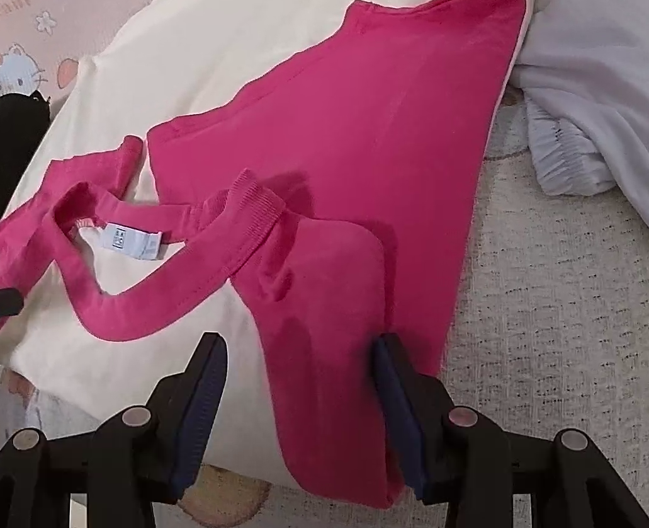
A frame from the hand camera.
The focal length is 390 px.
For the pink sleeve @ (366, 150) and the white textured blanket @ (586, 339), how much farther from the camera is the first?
Approximately 5.9 centimeters

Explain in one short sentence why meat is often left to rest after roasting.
Resting lets the juices settle back through the meat so that fewer run out when it is cut.

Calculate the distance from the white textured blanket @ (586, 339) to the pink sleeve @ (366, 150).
Approximately 11.7 centimeters

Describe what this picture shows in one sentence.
A two-tone pink and cream garment lies on a pale textured fabric, with a gripper's jaws reaching in from the bottom and a piece of white clothing at the right.

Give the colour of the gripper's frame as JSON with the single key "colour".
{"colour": "black"}

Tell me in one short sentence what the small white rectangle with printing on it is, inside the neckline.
It is a clothing label.

